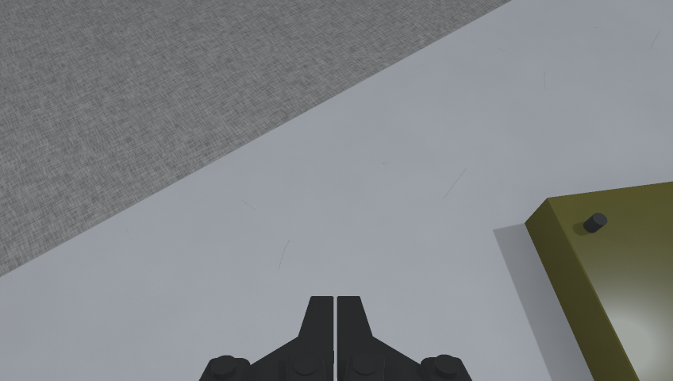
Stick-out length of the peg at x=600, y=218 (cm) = 0.8 centimetres
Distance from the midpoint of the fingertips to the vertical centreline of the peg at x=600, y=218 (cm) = 12.7 centimetres
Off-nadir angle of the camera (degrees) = 32 deg
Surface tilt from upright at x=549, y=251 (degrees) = 0 deg
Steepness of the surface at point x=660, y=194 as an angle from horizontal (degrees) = 0 deg
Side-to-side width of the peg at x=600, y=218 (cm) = 0.6 centimetres
